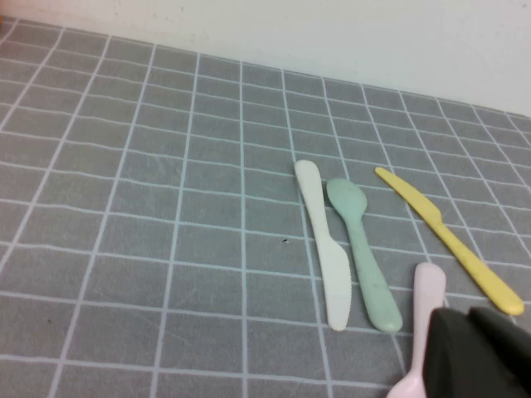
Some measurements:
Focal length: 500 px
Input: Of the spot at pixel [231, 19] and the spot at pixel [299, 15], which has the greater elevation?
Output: spot at pixel [299, 15]
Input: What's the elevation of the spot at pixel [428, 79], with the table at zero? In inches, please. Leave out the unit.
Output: 1.0
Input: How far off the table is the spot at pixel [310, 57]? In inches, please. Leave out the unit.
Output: 0.9
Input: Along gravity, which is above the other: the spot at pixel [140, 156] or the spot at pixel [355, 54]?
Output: spot at pixel [355, 54]
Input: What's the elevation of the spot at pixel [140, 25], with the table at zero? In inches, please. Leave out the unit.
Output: 0.6
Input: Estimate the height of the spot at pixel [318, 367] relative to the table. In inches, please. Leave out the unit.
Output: 0.0
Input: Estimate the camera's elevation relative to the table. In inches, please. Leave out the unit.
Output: 10.3
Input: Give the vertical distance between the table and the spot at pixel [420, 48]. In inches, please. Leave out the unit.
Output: 2.3
